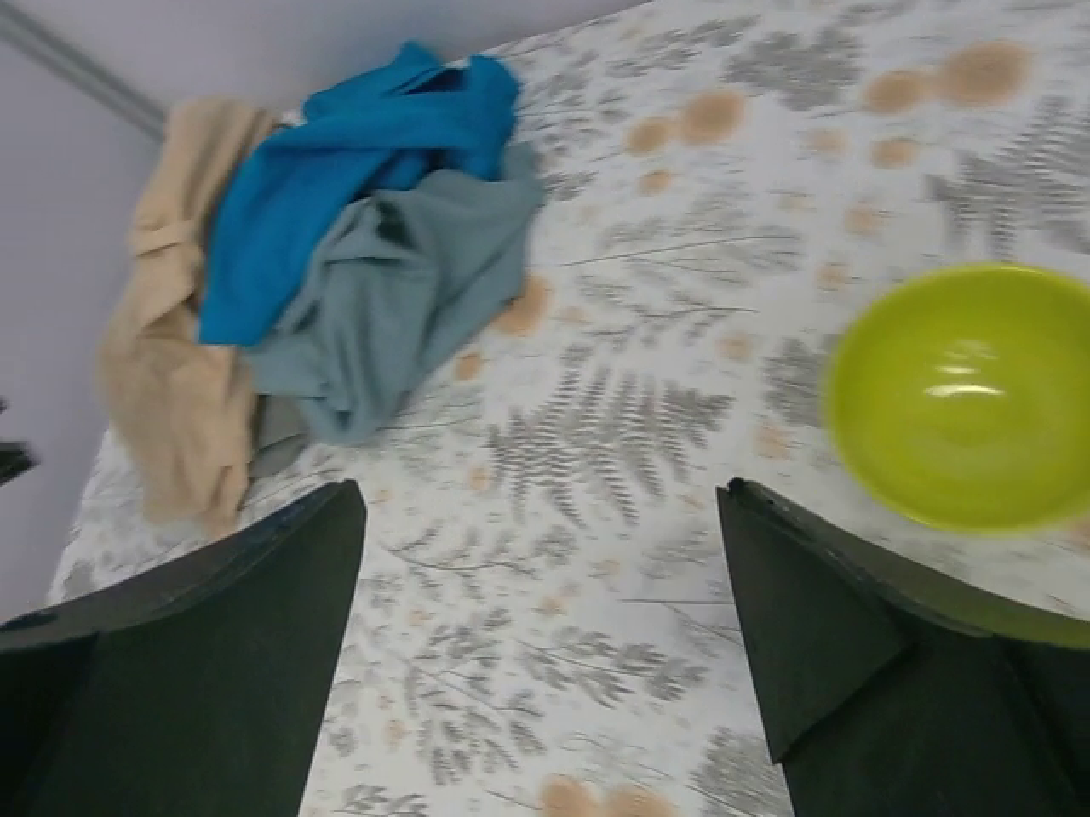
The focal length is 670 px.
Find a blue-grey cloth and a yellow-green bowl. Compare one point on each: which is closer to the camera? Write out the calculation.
Blue-grey cloth: at (414, 268), depth: about 41.9 cm
Yellow-green bowl: at (959, 378), depth: about 28.9 cm
Comparison: 28.9 < 41.9
Closer: yellow-green bowl
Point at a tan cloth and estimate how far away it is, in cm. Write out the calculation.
Pixel: (179, 395)
Edge pixels: (166, 520), (196, 100)
Apparent size = sqrt((196 - 166)^2 + (520 - 100)^2) = 421 px
Actual size: about 32.5 cm
Distance = focal length * actual size / apparent size = 670 * 32.5 / 421 = 51.7 cm
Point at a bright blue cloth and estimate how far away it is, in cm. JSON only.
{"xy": [414, 118], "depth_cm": 43.1}
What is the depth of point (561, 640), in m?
0.367
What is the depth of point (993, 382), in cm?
28.3
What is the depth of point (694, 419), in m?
0.367
